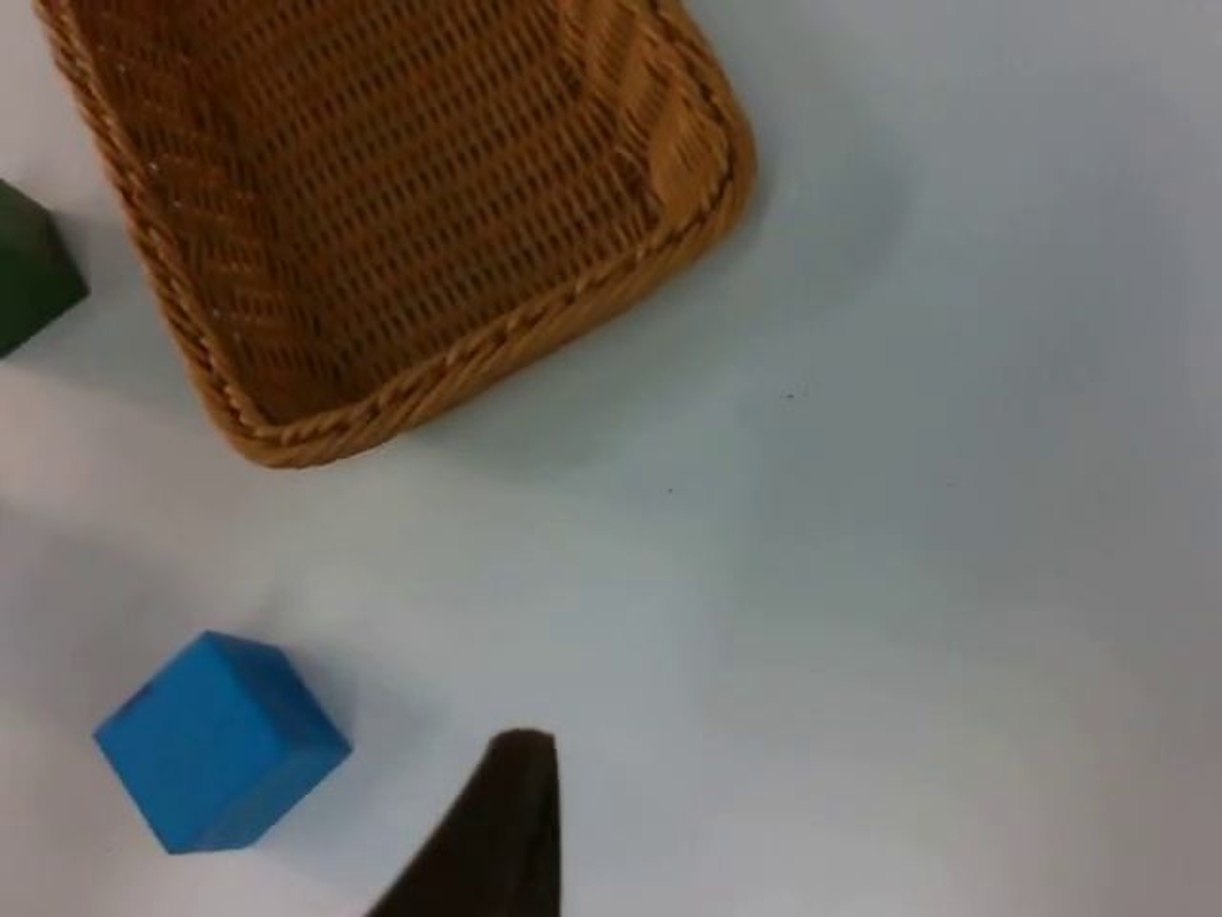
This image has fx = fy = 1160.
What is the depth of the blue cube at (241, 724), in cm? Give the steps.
Actual span ≈ 6.7 cm
Edges: (144, 813), (297, 674)
Apparent span = √((297 - 144)² + (813 - 674)²) = 207 px
Depth = focal length × actual span / apparent span = 1160 × 6.7 / 207 = 37.5 cm
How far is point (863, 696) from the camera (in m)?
0.372
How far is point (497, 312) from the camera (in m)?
0.426
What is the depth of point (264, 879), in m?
0.400
